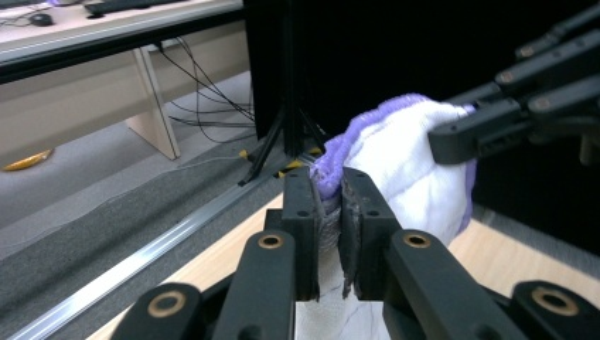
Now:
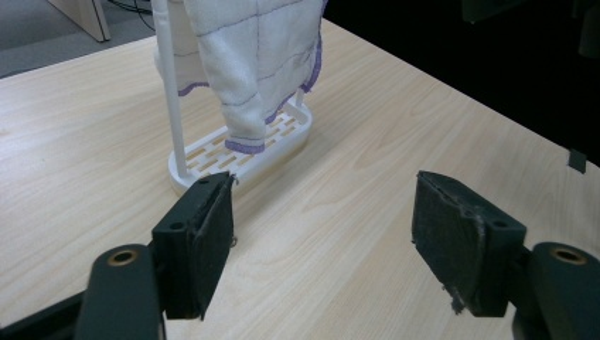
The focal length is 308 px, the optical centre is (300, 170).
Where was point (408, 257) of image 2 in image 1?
out of view
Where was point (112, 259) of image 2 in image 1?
on the gripper
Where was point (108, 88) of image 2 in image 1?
hidden
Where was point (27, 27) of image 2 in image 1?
[118, 156]
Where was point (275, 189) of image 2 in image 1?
out of view
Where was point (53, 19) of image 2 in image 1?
[136, 144]
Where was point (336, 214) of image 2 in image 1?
out of view
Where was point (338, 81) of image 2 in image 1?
hidden
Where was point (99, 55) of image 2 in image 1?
[193, 264]
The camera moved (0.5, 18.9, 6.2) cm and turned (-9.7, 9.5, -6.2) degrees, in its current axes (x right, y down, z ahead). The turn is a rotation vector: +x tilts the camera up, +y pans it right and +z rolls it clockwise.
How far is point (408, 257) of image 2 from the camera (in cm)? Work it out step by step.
Same point in image 1: out of view, so can't triangulate
Depth by eye ≈ 27.9 cm
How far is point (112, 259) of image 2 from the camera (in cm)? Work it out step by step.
Same point in image 1: it moves with the camera, so can't triangulate
Depth by eye ≈ 6.6 cm
